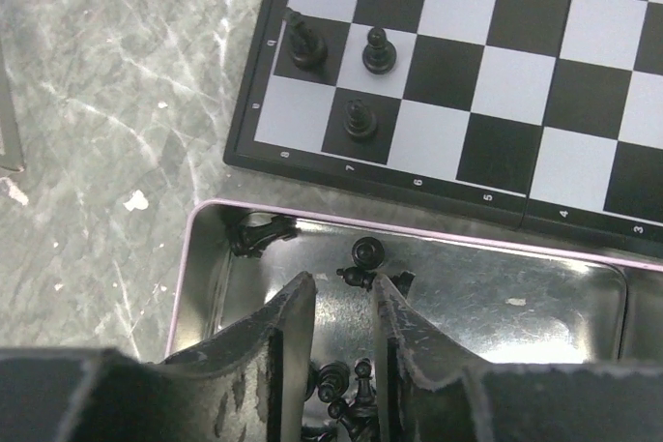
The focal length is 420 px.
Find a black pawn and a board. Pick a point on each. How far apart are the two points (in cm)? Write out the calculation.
Black pawn: at (380, 50), depth ≈ 18.1 cm
Board: at (573, 113), depth ≈ 18.3 cm
Gap in the image plane ≈ 9.0 cm
Depth gap = 18.3 - 18.1 = 0.2 cm
Total distance = sqrt(gap in the image plane^2 + depth gap^2) = sqrt(9.0^2 + 0.2^2) = 9.0 cm
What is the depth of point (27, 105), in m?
0.232
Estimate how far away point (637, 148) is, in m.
0.180
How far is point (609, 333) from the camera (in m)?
0.190
